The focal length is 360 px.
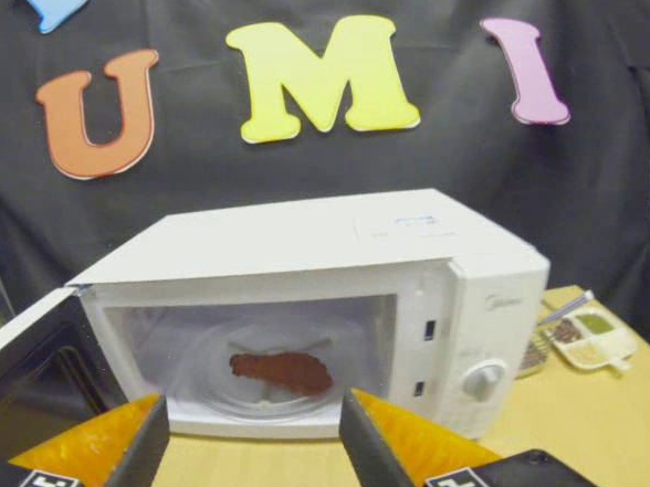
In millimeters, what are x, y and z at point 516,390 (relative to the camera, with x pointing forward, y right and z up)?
(402, 283, -219)

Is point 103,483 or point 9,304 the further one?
point 9,304

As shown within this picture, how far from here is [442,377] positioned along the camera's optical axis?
281 mm

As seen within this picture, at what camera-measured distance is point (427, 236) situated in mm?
314

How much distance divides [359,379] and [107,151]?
0.699 m

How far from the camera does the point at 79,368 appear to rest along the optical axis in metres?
0.228

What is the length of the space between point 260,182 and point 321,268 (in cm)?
48.8

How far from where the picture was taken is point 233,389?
0.399 metres

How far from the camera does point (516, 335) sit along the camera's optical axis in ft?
0.852

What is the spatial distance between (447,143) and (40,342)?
29.65 inches

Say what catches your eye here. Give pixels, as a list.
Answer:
- microwave [337,297]

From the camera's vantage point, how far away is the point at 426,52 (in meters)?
0.643

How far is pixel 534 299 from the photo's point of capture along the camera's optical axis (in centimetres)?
25.0

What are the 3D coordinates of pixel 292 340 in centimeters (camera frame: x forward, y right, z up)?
(49.4, -4.4, -15.9)

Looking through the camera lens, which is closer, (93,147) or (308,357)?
(308,357)

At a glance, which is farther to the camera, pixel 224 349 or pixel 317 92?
pixel 317 92

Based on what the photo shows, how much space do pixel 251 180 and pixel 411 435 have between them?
2.163 feet

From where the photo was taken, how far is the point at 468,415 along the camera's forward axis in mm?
290
